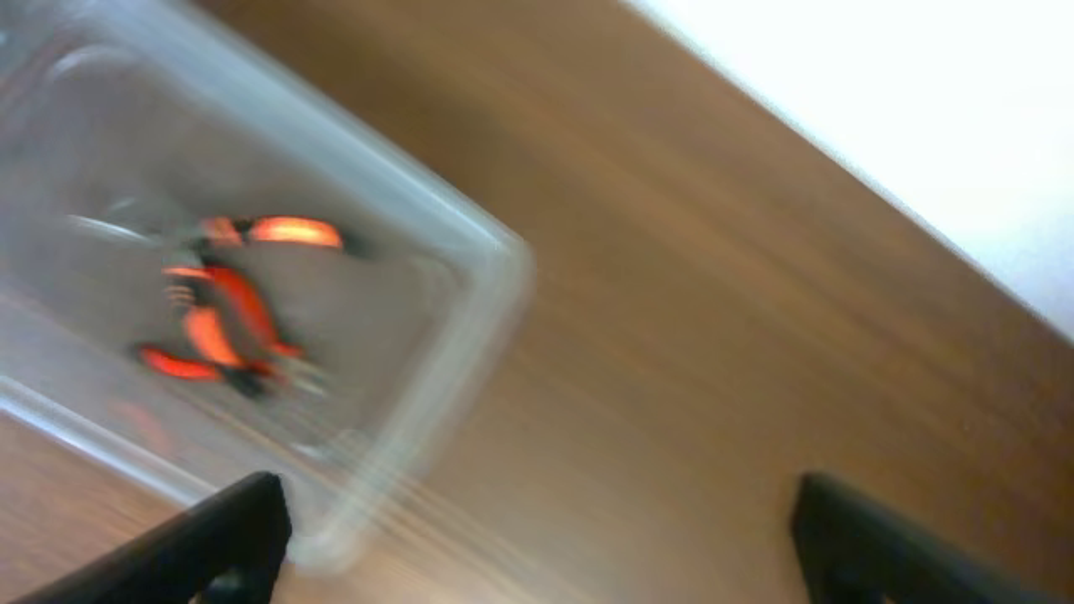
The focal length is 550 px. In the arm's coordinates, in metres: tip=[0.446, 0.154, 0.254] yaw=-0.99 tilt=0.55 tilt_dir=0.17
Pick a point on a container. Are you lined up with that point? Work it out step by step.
Container: pixel (165, 133)
Spot straight below the gripper: (433, 381)
Offset right in the image: about -0.168 m
Offset up in the image: about 0.152 m
Image right, in the arm's axes = (cos(yaw), sin(yaw)) = (cos(-0.99), sin(-0.99)) = (0.549, -0.836)
Image up, in the arm's axes = (-sin(yaw), cos(yaw)) = (0.836, 0.549)
Move = offset right * image right + offset up * image up = -0.168 * (0.549, -0.836) + 0.152 * (0.836, 0.549) = (0.035, 0.224) m
Target = tip + move = (0.446, 0.154) + (0.035, 0.224) = (0.481, 0.378) m
Length of the move = sqrt(0.035^2 + 0.224^2) = 0.227 m
Lined up (within 0.02 m)? 0.227 >= 0.02, so no
